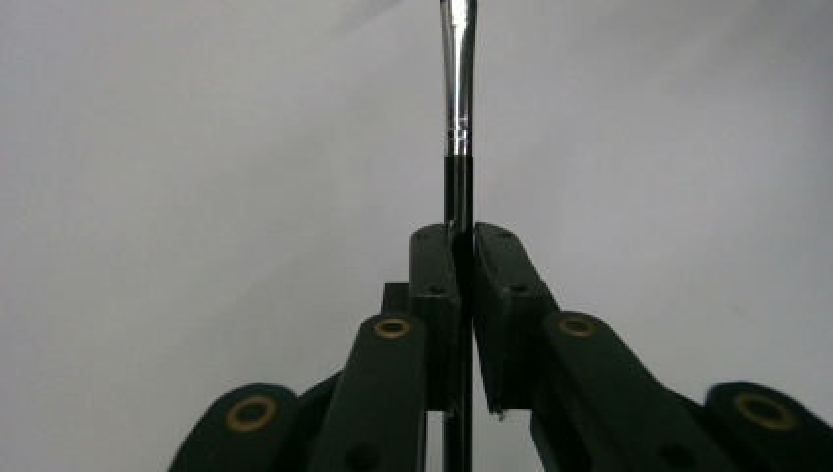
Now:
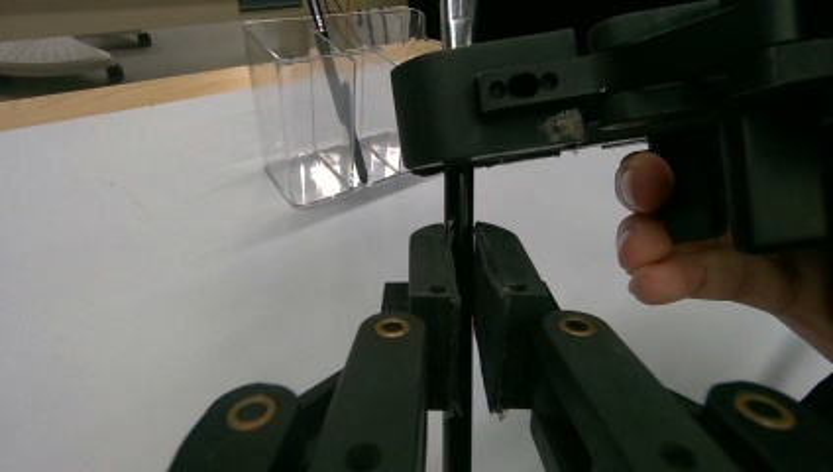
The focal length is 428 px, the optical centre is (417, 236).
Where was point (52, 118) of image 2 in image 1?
out of view
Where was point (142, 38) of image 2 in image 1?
out of view
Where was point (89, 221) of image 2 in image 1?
[175, 22]
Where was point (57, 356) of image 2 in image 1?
[221, 149]
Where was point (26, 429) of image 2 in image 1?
[231, 208]
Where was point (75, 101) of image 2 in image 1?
out of view
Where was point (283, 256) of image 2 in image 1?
[392, 27]
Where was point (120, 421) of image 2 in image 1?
[308, 193]
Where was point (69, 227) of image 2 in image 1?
[160, 31]
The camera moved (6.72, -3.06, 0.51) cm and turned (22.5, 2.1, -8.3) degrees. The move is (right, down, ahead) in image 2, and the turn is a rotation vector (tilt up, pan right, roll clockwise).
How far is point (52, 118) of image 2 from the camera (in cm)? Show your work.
Match in image 1: out of view, so can't triangulate
Estimated depth: about 35.7 cm
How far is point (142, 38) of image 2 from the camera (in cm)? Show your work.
Match in image 1: out of view, so can't triangulate
Estimated depth: about 181.1 cm
